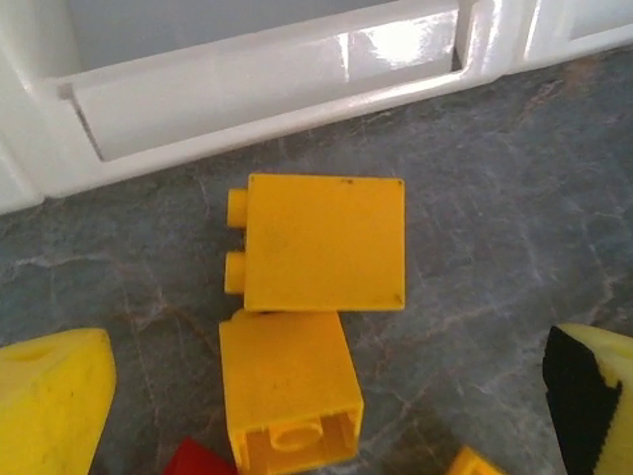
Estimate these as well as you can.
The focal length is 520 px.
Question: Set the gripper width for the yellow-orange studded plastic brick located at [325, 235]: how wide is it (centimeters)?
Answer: 3.8 cm

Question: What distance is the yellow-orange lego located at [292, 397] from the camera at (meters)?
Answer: 0.124 m

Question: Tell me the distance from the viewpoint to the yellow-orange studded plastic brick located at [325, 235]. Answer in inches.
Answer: 4.9 in

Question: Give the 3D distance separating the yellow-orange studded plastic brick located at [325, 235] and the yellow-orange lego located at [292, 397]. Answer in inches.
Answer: 1.5 in

